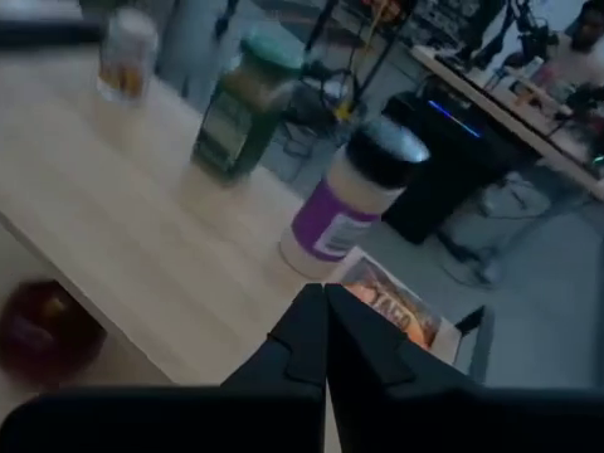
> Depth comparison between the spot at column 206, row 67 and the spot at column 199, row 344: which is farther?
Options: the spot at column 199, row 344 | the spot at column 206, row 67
the spot at column 206, row 67
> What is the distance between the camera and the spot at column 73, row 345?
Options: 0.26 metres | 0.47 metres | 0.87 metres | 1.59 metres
0.26 metres
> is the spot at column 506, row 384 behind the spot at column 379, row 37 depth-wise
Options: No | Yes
No
